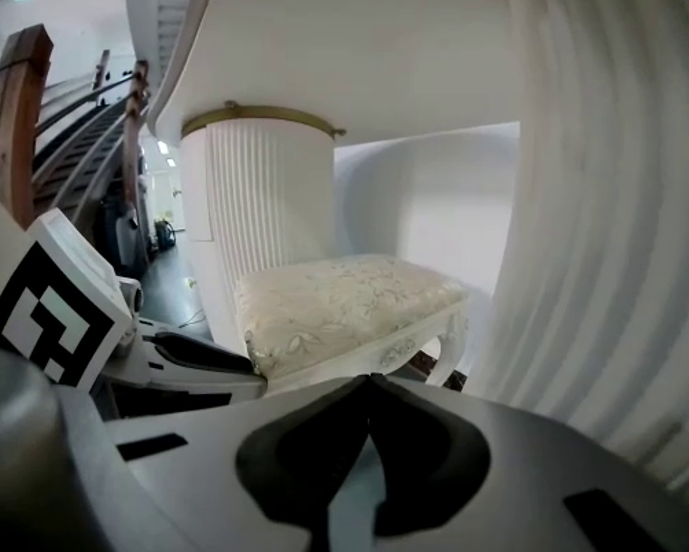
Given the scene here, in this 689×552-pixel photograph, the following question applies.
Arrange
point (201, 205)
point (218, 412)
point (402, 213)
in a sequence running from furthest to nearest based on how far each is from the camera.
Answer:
point (402, 213) → point (201, 205) → point (218, 412)

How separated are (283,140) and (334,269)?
0.871 ft

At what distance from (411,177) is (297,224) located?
1.087 feet

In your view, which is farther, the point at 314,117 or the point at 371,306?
the point at 314,117

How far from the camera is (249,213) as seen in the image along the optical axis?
0.375 metres

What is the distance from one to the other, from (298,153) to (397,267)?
0.965 feet

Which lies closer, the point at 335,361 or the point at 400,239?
the point at 335,361

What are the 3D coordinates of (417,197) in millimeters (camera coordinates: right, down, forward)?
(192, -211, 504)

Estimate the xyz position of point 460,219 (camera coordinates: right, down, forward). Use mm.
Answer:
(268, -134, 426)

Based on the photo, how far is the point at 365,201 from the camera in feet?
2.275

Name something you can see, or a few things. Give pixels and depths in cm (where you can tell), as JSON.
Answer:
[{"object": "stool", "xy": [347, 304], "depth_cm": 24.4}, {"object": "wooden post", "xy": [17, 125]}]

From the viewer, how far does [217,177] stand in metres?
0.340

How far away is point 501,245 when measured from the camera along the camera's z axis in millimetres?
374

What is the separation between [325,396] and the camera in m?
0.088

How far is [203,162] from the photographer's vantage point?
330mm

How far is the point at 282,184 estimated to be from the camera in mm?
379

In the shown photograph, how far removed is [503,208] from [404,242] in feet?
0.927

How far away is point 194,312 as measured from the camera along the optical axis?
1.082 meters
